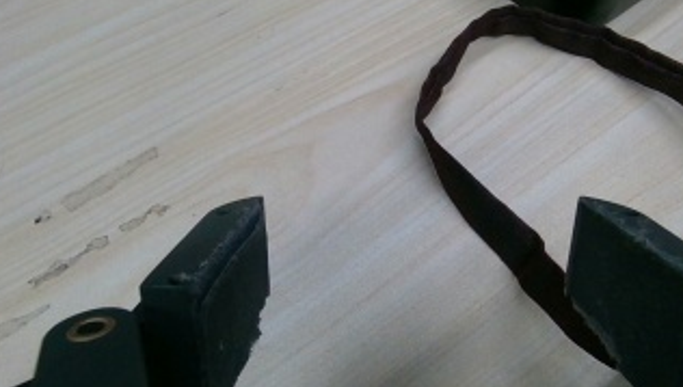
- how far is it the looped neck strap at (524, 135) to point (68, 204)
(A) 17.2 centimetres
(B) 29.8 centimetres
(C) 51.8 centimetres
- A
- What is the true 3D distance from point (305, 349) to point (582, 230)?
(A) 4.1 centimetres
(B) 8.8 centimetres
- B
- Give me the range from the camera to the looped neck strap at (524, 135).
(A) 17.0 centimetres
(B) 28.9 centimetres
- A
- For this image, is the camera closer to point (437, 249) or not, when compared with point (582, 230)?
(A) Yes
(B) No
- B
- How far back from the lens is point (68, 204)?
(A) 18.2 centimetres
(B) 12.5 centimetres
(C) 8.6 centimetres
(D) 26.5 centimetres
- A
